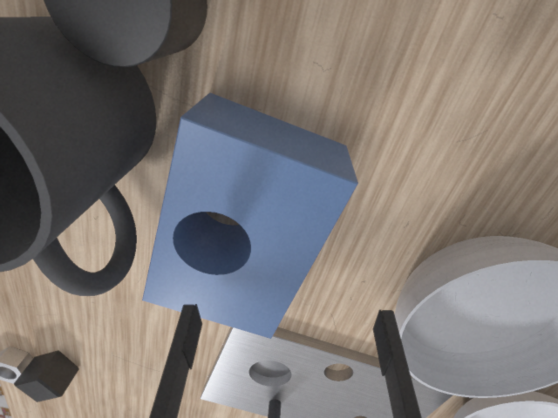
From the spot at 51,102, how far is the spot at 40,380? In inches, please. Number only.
9

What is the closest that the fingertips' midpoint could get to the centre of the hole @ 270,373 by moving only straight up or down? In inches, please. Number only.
5

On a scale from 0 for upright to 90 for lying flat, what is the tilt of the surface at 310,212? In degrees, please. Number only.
90

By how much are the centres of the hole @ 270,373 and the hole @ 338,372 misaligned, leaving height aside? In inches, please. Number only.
2

